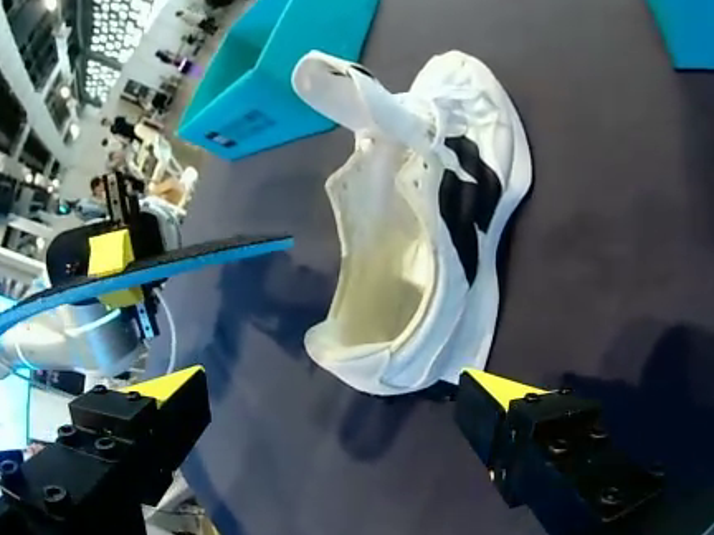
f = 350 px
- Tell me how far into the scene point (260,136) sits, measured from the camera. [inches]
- approximately 20.7in
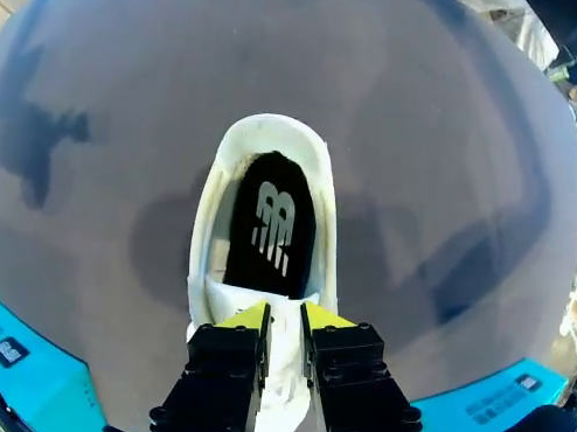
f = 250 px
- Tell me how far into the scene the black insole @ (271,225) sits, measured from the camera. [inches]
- approximately 6.4in
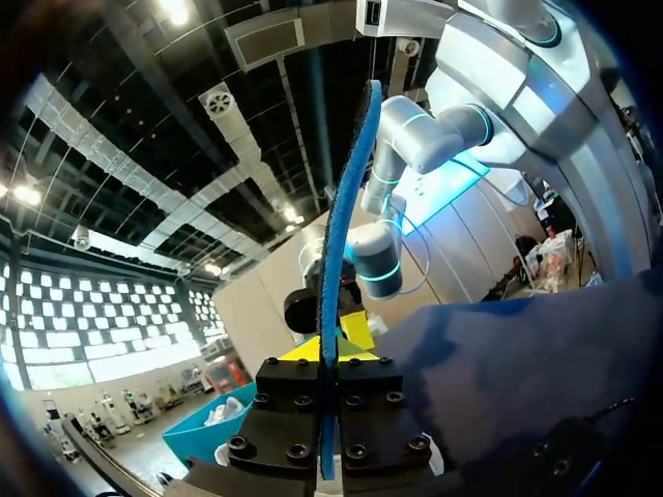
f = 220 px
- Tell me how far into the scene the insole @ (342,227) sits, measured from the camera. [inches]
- approximately 3.2in
